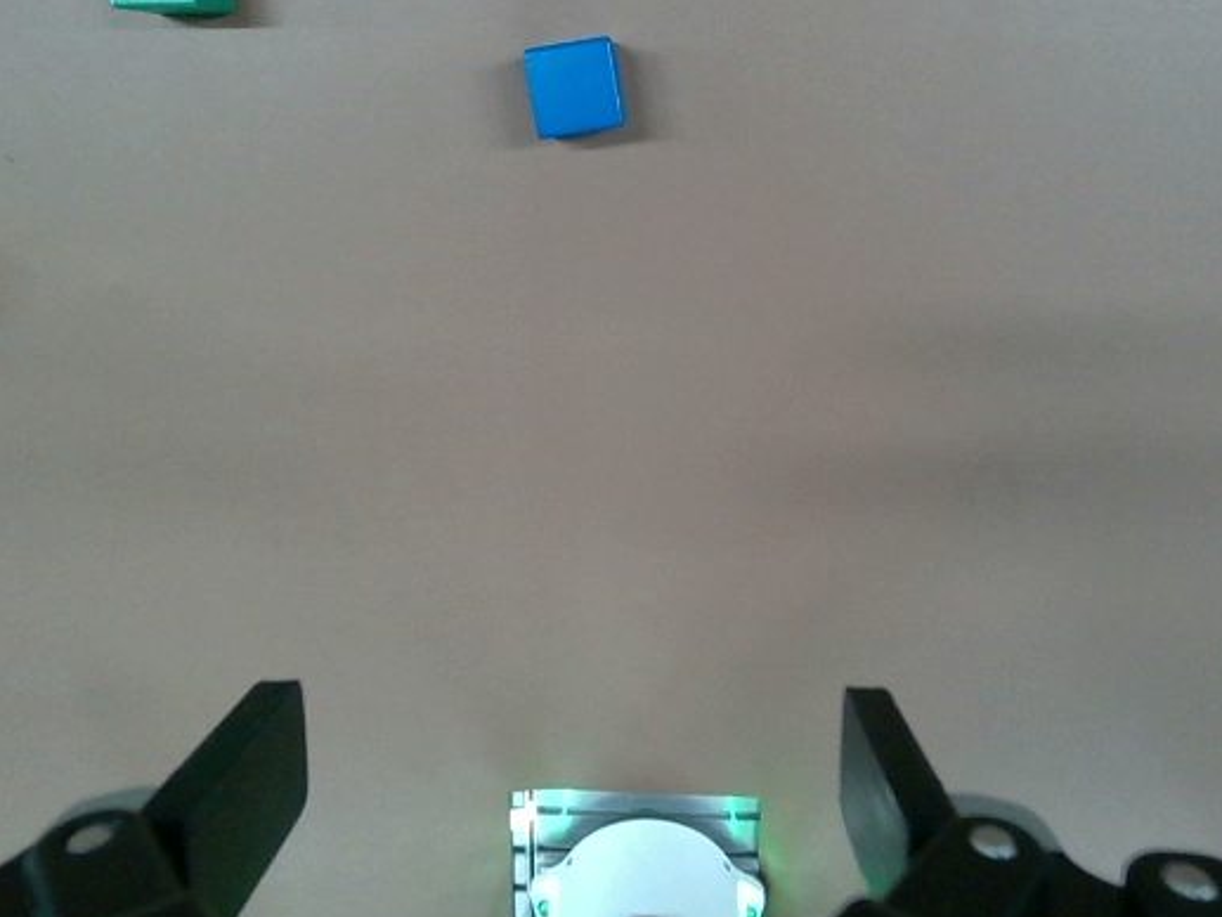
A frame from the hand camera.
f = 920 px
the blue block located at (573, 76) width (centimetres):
5.2
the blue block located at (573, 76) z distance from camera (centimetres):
50.1
